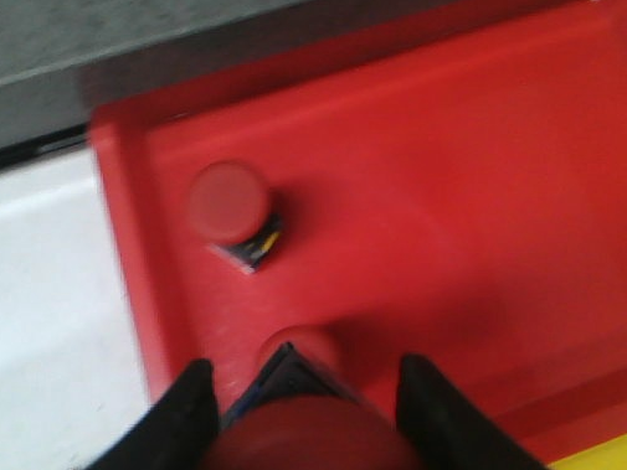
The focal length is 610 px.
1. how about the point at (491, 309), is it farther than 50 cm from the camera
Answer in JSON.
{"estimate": false}
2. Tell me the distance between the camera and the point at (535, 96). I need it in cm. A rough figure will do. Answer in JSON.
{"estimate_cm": 36}
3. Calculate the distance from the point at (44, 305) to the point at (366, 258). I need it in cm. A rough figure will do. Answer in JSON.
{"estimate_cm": 18}
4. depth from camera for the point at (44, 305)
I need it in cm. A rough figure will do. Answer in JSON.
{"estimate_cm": 33}
